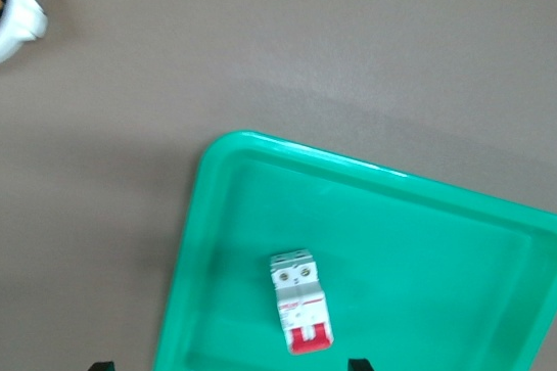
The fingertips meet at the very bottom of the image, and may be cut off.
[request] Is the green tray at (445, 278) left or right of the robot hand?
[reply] right
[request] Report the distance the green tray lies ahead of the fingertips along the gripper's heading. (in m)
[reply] 0.198
